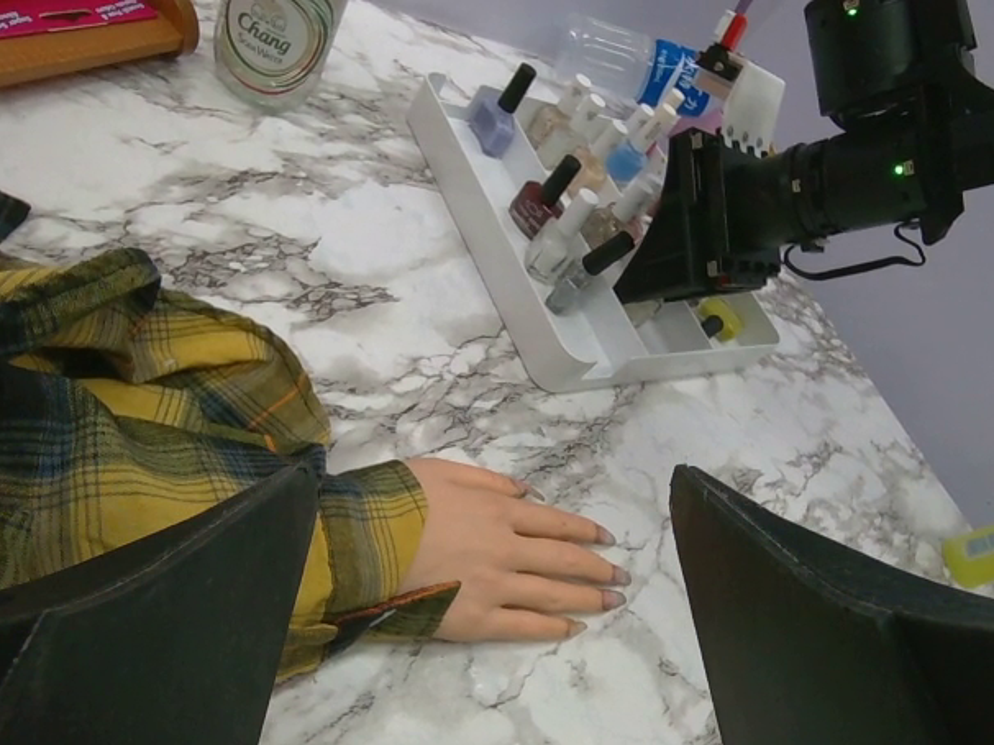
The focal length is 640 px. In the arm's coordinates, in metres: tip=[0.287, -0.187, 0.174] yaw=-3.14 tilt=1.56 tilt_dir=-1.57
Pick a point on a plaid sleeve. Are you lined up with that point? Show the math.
Plaid sleeve: at (151, 427)
Going straight down, the gripper lands at: (334, 630)
Offset right in the image ≈ -0.079 m
Offset up in the image ≈ 0.053 m
Image right, in the arm's axes = (cos(yaw), sin(yaw)) = (cos(-3.14), sin(-3.14)) = (-1.000, -0.002)
Image up, in the arm's axes = (-sin(yaw), cos(yaw)) = (0.002, -1.000)
Move = offset right × image right + offset up × image up = -0.079 × (-1.000, -0.002) + 0.053 × (0.002, -1.000) = (0.079, -0.053) m
New position = tip + move = (0.287, -0.187) + (0.079, -0.053) = (0.366, -0.240) m
Length of the move = √(0.079² + (-0.053)²) = 0.095 m
Lined up (within 0.02 m)? 0.095 ≥ 0.02, so no
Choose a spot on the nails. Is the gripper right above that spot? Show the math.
Nails: at (619, 575)
Going straight down, the gripper lands at: (334, 630)
Offset right in the image ≈ 0.161 m
Offset up in the image ≈ 0.072 m
Image right, in the arm's axes = (cos(yaw), sin(yaw)) = (cos(-3.14), sin(-3.14)) = (-1.000, -0.002)
Image up, in the arm's axes = (-sin(yaw), cos(yaw)) = (0.002, -1.000)
Move = offset right × image right + offset up × image up = 0.161 × (-1.000, -0.002) + 0.072 × (0.002, -1.000) = (-0.161, -0.072) m
New position = tip + move = (0.287, -0.187) + (-0.161, -0.072) = (0.126, -0.259) m
Length of the move = √((-0.161)² + (-0.072)²) = 0.176 m
Lined up (within 0.02 m)? 0.176 ≥ 0.02, so no
